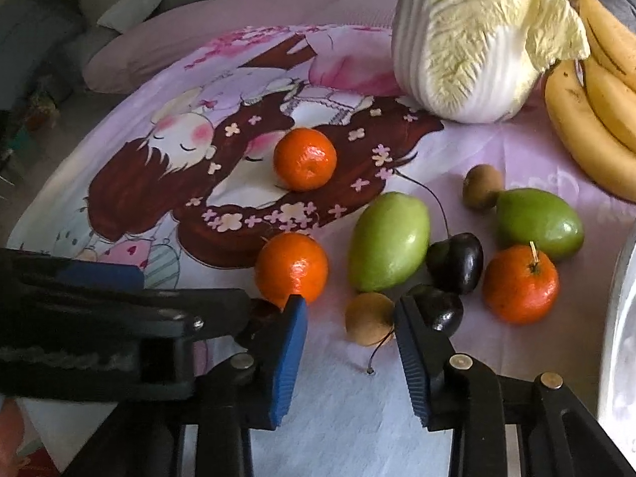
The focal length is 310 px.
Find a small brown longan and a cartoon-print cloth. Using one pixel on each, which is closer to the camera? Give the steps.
Small brown longan: at (371, 311), depth ≈ 12.7 cm
Cartoon-print cloth: at (170, 188), depth ≈ 22.3 cm
Depths: 12.7 < 22.3
Answer: small brown longan
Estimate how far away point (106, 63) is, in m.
0.91
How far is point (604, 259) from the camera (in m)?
0.14
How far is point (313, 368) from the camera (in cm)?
13.3
